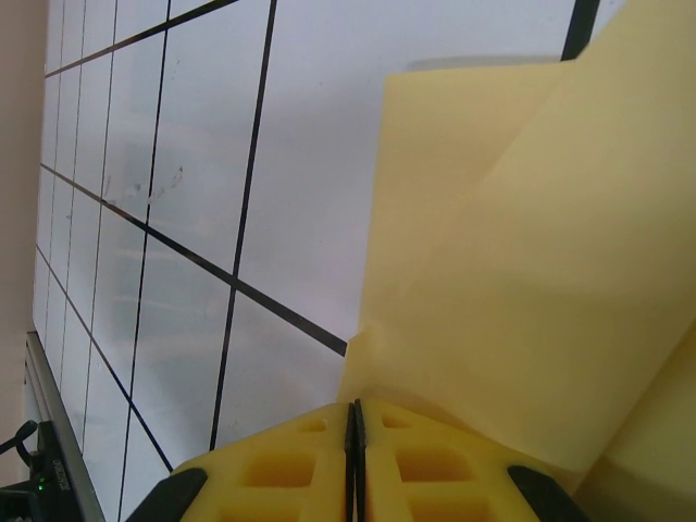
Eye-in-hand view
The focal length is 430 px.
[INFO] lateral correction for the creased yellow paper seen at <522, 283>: Right
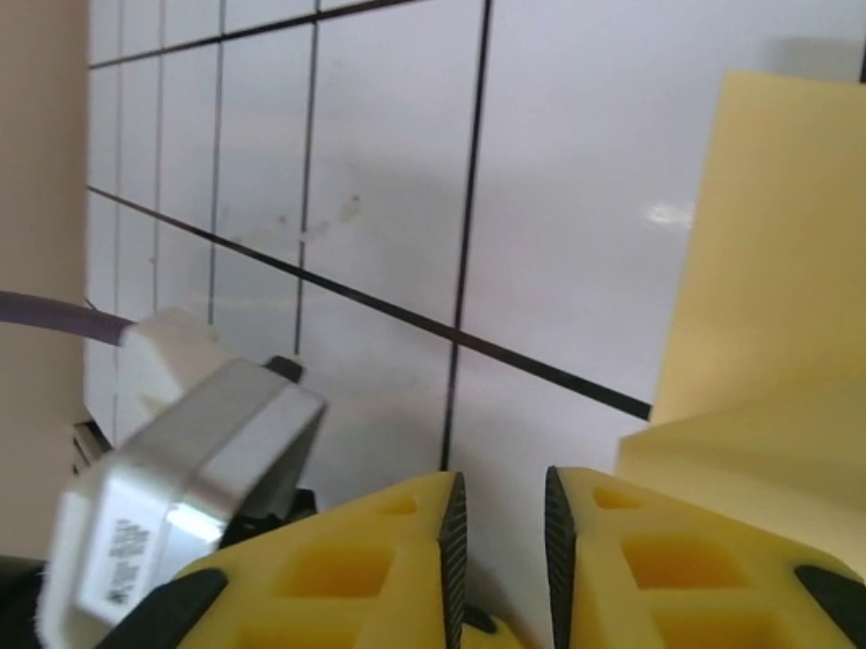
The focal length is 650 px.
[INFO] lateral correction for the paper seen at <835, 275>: Right
